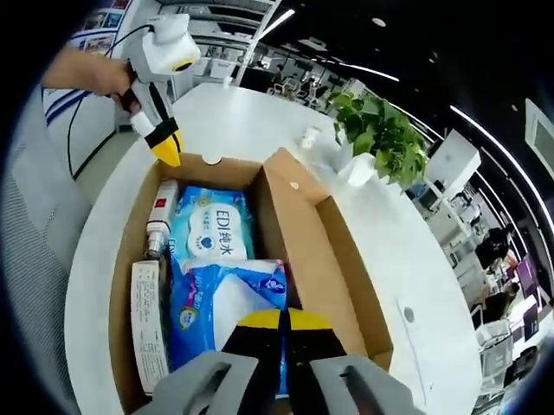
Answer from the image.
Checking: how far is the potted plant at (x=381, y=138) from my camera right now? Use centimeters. approx. 41.4 cm
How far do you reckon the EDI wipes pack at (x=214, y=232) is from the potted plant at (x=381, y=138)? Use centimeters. approx. 47.2 cm
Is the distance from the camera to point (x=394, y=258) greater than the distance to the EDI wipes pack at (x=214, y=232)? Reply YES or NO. YES
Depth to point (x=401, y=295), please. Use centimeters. approx. 32.5 cm
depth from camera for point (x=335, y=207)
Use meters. approx. 0.329 m
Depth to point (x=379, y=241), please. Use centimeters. approx. 42.1 cm
